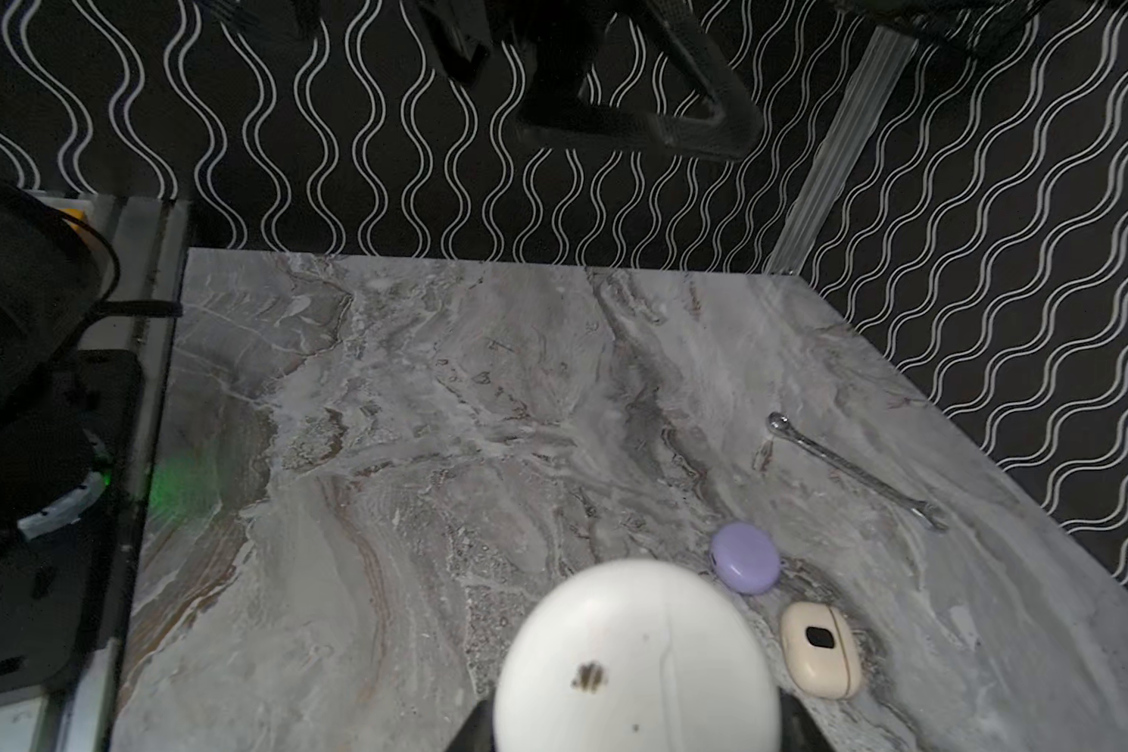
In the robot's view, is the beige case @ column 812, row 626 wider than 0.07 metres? no
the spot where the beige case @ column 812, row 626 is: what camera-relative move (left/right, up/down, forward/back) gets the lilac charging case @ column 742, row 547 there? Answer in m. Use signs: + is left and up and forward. [-0.037, -0.039, -0.031]
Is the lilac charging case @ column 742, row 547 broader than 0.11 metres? no
